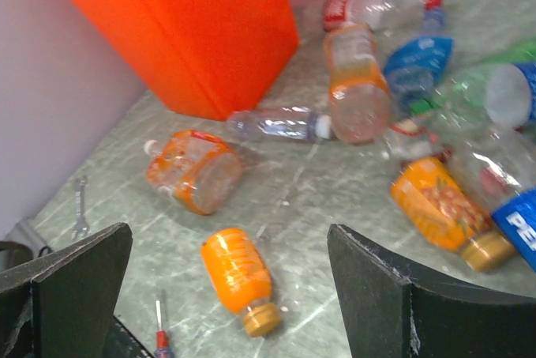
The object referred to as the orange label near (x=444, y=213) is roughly 3.4 inches long.
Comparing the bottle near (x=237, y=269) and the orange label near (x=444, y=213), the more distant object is the bottle.
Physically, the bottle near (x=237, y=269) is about 4.8 inches in length.
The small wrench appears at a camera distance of 24.8 inches.
